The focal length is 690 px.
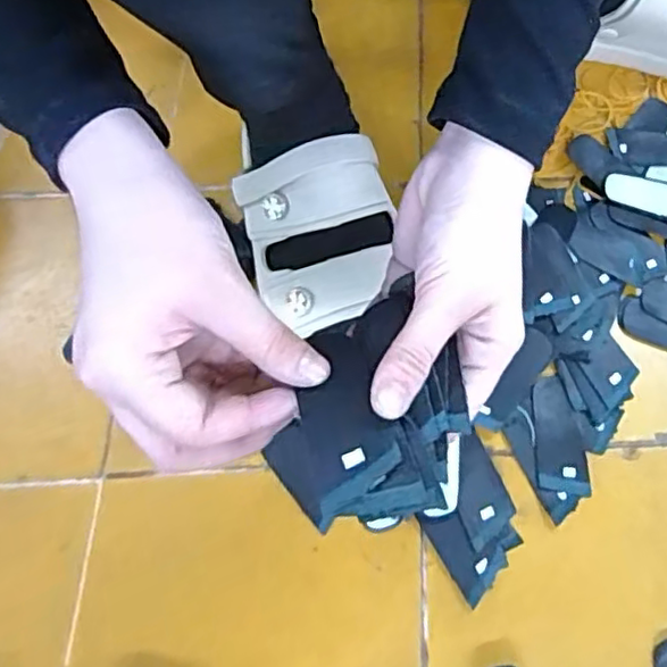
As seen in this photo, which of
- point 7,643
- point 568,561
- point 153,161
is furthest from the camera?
point 7,643

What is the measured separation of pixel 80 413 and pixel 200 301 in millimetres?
268

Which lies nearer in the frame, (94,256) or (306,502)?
(94,256)

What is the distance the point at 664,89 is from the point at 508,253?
340mm

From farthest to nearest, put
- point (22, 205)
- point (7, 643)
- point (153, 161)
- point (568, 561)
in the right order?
point (22, 205)
point (7, 643)
point (568, 561)
point (153, 161)

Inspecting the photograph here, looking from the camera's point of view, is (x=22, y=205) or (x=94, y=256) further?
(x=22, y=205)

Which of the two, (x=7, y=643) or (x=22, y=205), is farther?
(x=22, y=205)

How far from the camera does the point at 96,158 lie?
0.961 ft

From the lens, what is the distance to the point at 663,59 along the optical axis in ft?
1.618

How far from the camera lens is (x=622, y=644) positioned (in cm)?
43.3

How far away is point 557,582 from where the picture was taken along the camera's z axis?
1.465 ft

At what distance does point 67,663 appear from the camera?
0.488 m

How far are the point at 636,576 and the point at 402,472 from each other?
0.243m

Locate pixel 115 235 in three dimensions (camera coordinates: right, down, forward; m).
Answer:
(-0.080, -0.042, 0.291)

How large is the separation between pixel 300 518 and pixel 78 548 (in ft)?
0.432

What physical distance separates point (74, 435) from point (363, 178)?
0.248 meters

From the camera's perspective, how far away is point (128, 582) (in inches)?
19.55

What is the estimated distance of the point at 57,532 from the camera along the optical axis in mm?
514

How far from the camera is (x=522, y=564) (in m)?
0.453

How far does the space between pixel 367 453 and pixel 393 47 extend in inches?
16.21

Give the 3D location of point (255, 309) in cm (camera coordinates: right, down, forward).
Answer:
(-2.8, -1.3, 29.6)

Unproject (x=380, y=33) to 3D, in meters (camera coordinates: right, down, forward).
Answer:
(0.039, -0.268, 0.583)

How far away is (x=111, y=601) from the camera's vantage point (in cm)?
49.4
